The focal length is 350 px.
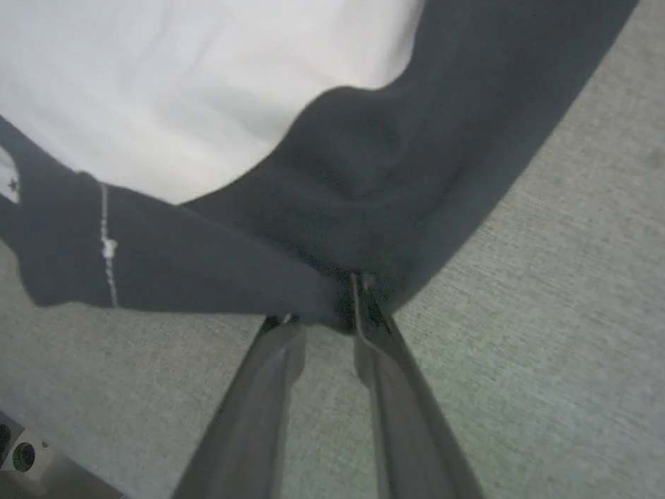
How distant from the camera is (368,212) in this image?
0.100 meters

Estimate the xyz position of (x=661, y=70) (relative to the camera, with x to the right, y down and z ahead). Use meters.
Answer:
(0.105, -0.057, 0.110)

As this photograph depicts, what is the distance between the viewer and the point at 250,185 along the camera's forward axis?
106 mm

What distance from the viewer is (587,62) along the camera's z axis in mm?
103

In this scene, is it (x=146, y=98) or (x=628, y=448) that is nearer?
(x=628, y=448)

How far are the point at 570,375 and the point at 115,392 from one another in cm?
13.7

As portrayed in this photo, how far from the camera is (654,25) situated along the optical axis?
113mm

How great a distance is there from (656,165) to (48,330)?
203 mm

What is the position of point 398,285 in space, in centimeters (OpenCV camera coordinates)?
(1.8, 1.0, 9.9)

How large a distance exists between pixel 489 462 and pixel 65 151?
6.56 inches

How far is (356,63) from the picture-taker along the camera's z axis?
11.0cm

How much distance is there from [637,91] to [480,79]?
0.053 metres

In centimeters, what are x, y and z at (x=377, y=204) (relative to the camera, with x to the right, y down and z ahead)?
(1.3, -1.3, 10.0)

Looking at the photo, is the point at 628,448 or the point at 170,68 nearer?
the point at 628,448

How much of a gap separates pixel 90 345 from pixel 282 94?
10.4cm

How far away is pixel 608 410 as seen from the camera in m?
0.095

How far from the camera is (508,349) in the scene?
0.322 feet

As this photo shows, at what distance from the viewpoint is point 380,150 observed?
101mm

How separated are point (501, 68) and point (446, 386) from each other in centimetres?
9.3

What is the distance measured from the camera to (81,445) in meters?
0.107
